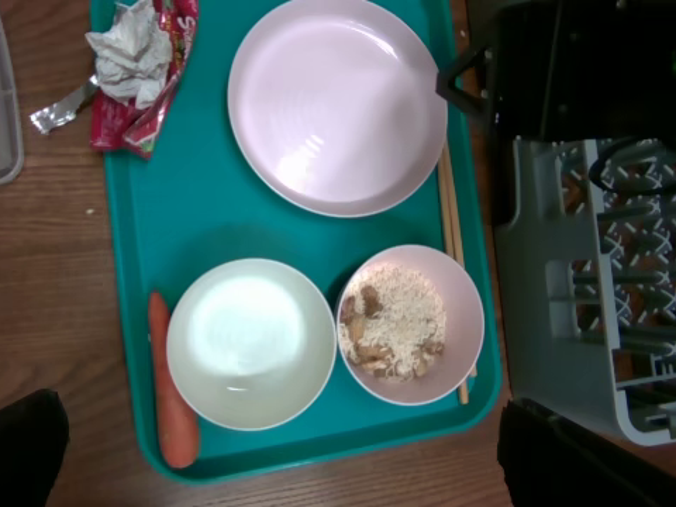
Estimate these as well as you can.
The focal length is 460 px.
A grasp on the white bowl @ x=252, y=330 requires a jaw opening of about 0.118 m.
